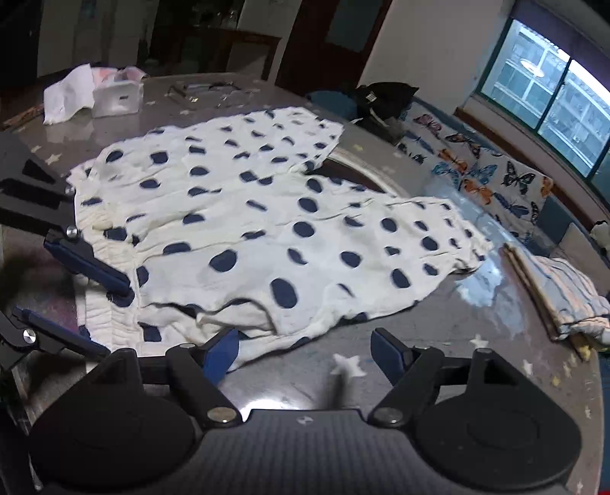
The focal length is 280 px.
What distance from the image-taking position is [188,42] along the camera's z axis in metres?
2.968

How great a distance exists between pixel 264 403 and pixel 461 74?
89.18 inches

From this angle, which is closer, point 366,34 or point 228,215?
point 228,215

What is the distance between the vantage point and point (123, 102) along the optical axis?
12.66 inches

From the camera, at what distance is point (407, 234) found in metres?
0.296

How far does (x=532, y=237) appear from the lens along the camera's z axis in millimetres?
1434

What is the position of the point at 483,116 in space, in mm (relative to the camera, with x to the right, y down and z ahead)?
(1553, -1276, 1850)

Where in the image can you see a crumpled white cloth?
(67, 97)

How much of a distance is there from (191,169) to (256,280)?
0.514 feet

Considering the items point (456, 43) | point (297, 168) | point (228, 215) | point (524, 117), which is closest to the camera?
point (228, 215)

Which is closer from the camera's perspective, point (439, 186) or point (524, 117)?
point (439, 186)

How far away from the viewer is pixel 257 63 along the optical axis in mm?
2428

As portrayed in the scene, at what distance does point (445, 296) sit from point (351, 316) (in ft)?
0.426

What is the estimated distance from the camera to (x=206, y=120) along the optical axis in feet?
1.240

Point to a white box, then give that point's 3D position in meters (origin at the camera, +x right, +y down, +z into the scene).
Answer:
(118, 97), at (-0.287, -0.257, 0.311)

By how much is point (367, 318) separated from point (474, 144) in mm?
1822

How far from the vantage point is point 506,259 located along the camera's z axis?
15.04 inches

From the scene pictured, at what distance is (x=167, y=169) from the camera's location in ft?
0.786

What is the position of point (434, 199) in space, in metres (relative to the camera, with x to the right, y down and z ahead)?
(0.196, -0.097, 0.389)
